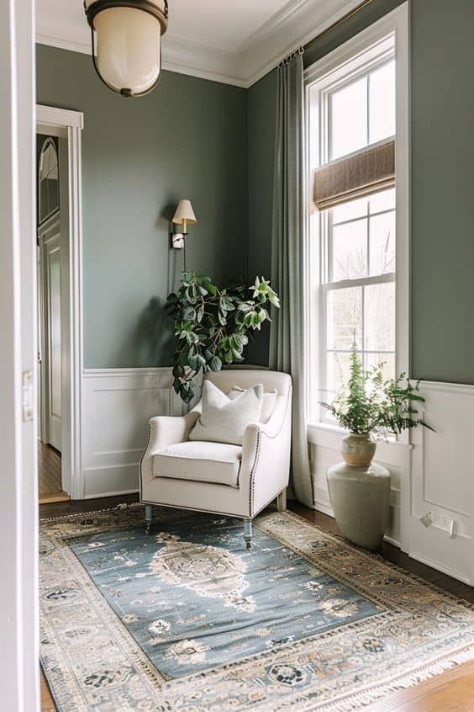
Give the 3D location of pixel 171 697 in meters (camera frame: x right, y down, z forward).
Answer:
(-0.20, 1.04, 1.78)

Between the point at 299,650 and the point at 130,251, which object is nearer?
the point at 299,650

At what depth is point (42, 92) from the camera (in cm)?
374

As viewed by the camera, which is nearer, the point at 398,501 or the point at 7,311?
the point at 7,311

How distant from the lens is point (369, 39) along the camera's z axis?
3.22 meters

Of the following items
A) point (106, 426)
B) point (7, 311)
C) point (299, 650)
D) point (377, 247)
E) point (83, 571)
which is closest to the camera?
point (7, 311)

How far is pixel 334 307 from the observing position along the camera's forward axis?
371 cm

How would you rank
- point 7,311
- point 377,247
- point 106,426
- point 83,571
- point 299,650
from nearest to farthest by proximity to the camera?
point 7,311 < point 299,650 < point 83,571 < point 377,247 < point 106,426

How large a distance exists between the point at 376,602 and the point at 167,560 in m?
1.02

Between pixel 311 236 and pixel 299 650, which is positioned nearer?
pixel 299 650

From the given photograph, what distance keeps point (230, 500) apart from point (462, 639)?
4.20 feet

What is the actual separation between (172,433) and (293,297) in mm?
1170

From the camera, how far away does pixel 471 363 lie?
103 inches

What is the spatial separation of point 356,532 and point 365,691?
4.00 feet

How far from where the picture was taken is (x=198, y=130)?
4.26 metres

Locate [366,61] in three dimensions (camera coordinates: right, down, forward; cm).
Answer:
(75, -170, 337)

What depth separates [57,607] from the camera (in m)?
2.37

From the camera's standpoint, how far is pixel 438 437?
2.78m

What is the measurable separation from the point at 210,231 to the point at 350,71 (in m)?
1.44

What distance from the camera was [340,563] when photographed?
280 centimetres

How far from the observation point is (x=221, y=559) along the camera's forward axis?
2871 millimetres

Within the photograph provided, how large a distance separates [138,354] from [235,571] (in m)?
1.83

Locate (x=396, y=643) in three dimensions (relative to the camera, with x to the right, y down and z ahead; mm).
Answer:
(569, 1026, 2084)
